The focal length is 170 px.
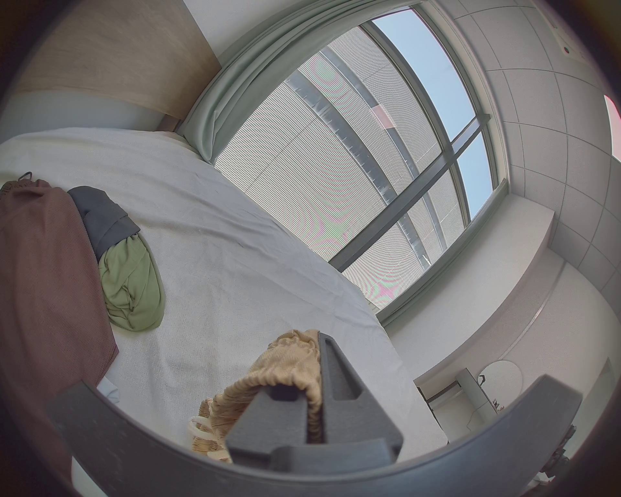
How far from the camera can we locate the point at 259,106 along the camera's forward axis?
0.831 m

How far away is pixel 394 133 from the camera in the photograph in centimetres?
113.0

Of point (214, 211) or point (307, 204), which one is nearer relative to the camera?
point (214, 211)

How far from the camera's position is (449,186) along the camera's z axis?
1.418m

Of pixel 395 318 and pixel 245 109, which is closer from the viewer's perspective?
pixel 245 109

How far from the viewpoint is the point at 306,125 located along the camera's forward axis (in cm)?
96.8

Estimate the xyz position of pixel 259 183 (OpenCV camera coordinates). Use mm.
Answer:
(-349, -455, 1089)

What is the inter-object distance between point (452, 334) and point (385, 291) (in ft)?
3.001

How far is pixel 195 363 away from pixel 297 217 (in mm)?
1191

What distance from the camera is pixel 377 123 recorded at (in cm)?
106.7

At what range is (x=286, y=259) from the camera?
2.450 ft

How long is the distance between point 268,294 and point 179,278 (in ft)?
0.796

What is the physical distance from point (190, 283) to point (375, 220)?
4.907 feet

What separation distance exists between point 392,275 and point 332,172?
4.195 feet

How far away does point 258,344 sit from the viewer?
303 mm

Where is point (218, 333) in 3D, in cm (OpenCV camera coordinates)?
(-16.2, 14.8, 25.4)

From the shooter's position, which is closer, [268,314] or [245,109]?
[268,314]

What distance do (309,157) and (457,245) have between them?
6.309 ft

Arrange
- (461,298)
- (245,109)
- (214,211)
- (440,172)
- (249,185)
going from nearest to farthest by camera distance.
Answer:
(214,211), (245,109), (249,185), (440,172), (461,298)

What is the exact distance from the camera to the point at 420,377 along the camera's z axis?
134.1cm

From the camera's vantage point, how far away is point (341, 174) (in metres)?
1.211

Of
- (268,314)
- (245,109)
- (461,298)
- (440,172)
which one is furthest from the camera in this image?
(461,298)

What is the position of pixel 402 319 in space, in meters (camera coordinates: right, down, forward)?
(1.124, 0.856, 1.790)
